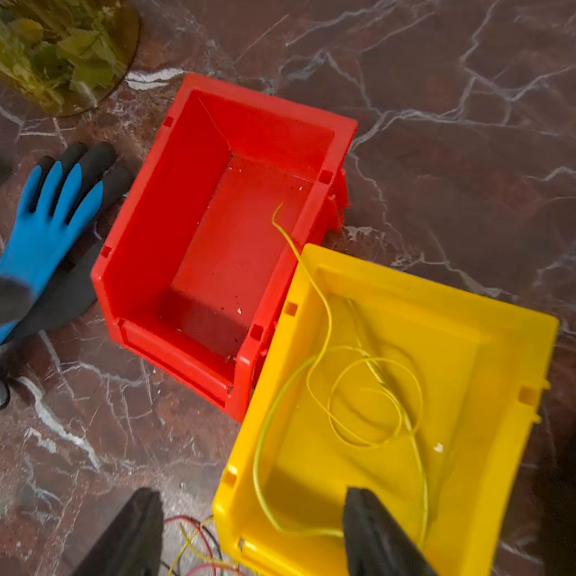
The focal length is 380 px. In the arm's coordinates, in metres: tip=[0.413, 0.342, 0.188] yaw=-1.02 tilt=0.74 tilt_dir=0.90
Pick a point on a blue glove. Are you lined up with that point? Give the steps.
Blue glove: pixel (48, 227)
Spot straight below the gripper: (329, 427)
Offset right in the picture ≈ -0.234 m
Offset up in the picture ≈ 0.148 m
Picture right, in the arm's axes = (cos(yaw), sin(yaw)) = (cos(-1.02), sin(-1.02)) = (0.523, -0.852)
Picture up, in the arm's axes = (-sin(yaw), cos(yaw)) = (0.852, 0.523)
Move = offset right · picture right + offset up · picture up = -0.234 · (0.523, -0.852) + 0.148 · (0.852, 0.523) = (0.004, 0.277) m
Goal = tip + move = (0.413, 0.342) + (0.004, 0.277) = (0.417, 0.619) m
Length of the move = √(0.004² + 0.277²) = 0.277 m
Lined up (within 0.02 m)? 0.277 ≥ 0.02, so no
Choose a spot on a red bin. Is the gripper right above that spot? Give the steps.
Red bin: pixel (194, 267)
Spot straight below the gripper: (329, 427)
Offset right in the picture ≈ -0.105 m
Offset up in the picture ≈ 0.112 m
Picture right, in the arm's axes = (cos(yaw), sin(yaw)) = (cos(-1.02), sin(-1.02)) = (0.523, -0.852)
Picture up, in the arm's axes = (-sin(yaw), cos(yaw)) = (0.852, 0.523)
Move = offset right · picture right + offset up · picture up = -0.105 · (0.523, -0.852) + 0.112 · (0.852, 0.523) = (0.041, 0.148) m
Goal = tip + move = (0.413, 0.342) + (0.041, 0.148) = (0.454, 0.490) m
Length of the move = √(0.041² + 0.148²) = 0.154 m
Lined up (within 0.02 m)? 0.154 ≥ 0.02, so no
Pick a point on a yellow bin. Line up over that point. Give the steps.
Yellow bin: pixel (474, 344)
Spot straight below the gripper: (329, 427)
Offset right in the picture ≈ 0.092 m
Offset up in the picture ≈ 0.051 m
Picture right, in the arm's axes = (cos(yaw), sin(yaw)) = (cos(-1.02), sin(-1.02)) = (0.523, -0.852)
Picture up, in the arm's axes = (-sin(yaw), cos(yaw)) = (0.852, 0.523)
Move = offset right · picture right + offset up · picture up = 0.092 · (0.523, -0.852) + 0.051 · (0.852, 0.523) = (0.092, -0.052) m
Goal = tip + move = (0.413, 0.342) + (0.092, -0.052) = (0.505, 0.290) m
Length of the move = √(0.092² + (-0.052)²) = 0.106 m
Lined up to begin with (within 0.02 m)? 0.106 ≥ 0.02, so no
